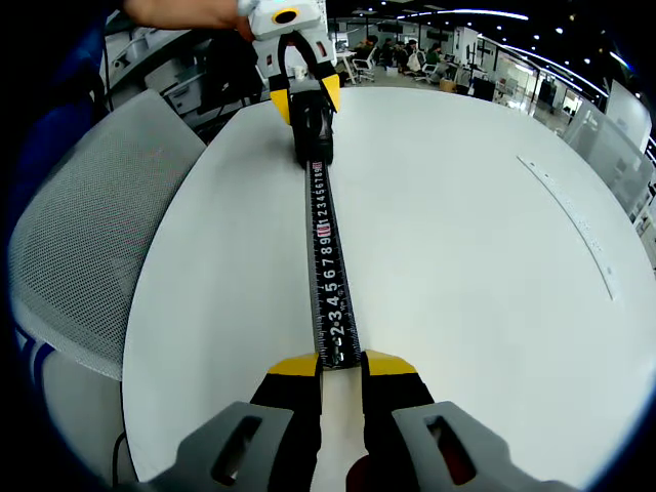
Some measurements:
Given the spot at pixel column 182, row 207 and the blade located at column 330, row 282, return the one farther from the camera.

the spot at pixel column 182, row 207

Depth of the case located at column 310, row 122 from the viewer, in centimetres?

roughly 20.6 centimetres

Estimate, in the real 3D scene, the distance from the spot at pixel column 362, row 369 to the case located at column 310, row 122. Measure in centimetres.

roughly 23.1 centimetres

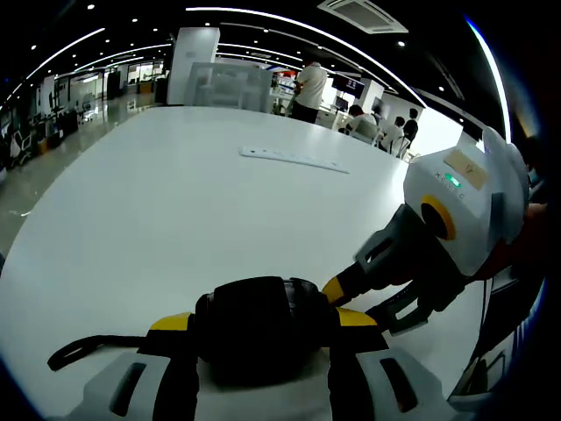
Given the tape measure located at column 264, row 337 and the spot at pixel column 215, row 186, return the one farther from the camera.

the spot at pixel column 215, row 186

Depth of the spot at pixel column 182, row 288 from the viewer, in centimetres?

roughly 14.9 centimetres

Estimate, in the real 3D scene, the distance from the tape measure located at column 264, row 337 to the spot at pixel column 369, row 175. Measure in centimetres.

roughly 52.3 centimetres

